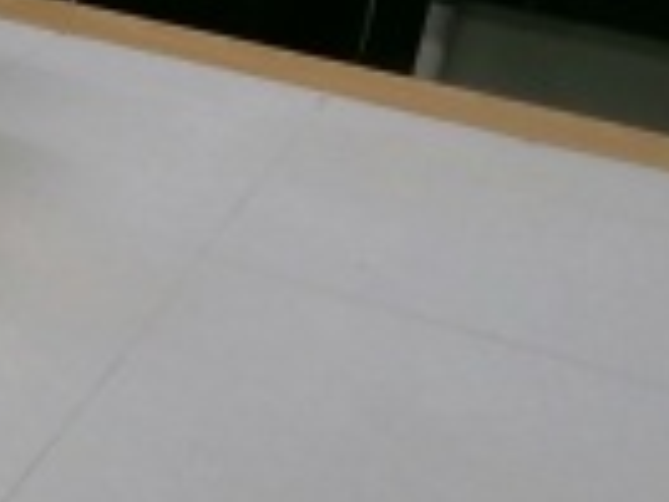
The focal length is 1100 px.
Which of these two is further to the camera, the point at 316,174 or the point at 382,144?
the point at 382,144

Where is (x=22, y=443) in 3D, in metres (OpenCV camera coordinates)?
(-0.068, 0.043, 0.236)

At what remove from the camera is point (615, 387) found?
305mm

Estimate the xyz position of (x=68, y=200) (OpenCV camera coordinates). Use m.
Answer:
(-0.083, -0.016, 0.338)

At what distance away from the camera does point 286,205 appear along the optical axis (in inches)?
14.26

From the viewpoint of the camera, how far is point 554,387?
0.983 ft

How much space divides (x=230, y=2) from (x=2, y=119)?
57.57 inches

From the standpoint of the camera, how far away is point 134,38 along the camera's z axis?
1.728ft

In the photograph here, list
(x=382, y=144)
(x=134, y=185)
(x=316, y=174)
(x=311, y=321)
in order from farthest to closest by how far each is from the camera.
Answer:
1. (x=382, y=144)
2. (x=316, y=174)
3. (x=134, y=185)
4. (x=311, y=321)

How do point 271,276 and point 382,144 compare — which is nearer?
point 271,276

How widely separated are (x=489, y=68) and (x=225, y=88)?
135.2cm

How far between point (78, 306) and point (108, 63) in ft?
0.605

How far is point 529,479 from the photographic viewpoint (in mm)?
264

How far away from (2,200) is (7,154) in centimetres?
3.4

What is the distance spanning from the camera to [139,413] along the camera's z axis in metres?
0.254

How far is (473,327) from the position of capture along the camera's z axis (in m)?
0.317

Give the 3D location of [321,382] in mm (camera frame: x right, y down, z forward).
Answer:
(-4, 33, 280)

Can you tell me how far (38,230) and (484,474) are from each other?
143 millimetres

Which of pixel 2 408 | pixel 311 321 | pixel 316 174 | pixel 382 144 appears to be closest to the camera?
pixel 2 408

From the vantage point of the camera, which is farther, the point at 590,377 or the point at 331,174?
the point at 331,174

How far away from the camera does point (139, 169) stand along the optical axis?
0.366 meters

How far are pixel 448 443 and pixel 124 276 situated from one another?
9.9 centimetres

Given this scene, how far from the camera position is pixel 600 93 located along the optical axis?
172.0 cm
